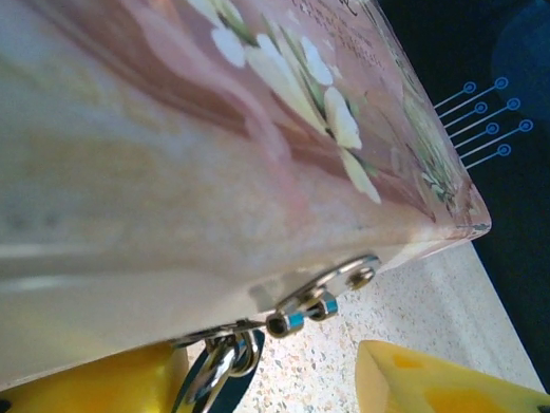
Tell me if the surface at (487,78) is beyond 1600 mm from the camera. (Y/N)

N

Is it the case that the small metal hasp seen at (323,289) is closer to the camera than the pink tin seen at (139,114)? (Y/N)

N

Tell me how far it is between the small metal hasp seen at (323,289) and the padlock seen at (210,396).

approx 32 mm

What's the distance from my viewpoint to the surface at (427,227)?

95 mm, roughly.

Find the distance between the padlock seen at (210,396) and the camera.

81 mm.

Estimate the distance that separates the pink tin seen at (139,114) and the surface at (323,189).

Looks like 33 mm.

